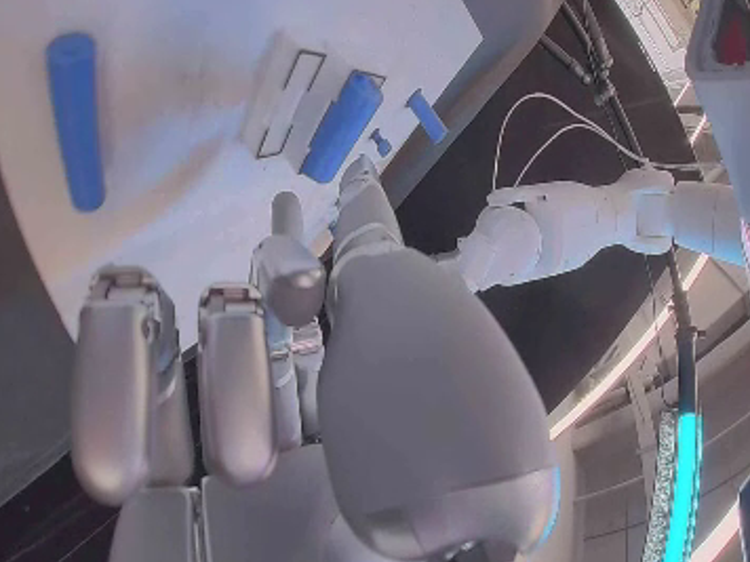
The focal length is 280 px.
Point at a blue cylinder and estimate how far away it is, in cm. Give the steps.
Location: (342, 123)
Endpoints: (312, 177), (372, 76)
Size in the image = sqrt((372 - 312)^2 + (177 - 76)^2) = 117 px
True size: about 6.2 cm
Distance = focal length * true size / size in the image = 280 * 6.2 / 117 = 14.8 cm
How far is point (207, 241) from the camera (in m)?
0.192
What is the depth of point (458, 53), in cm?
25.6
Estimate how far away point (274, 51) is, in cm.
11.2
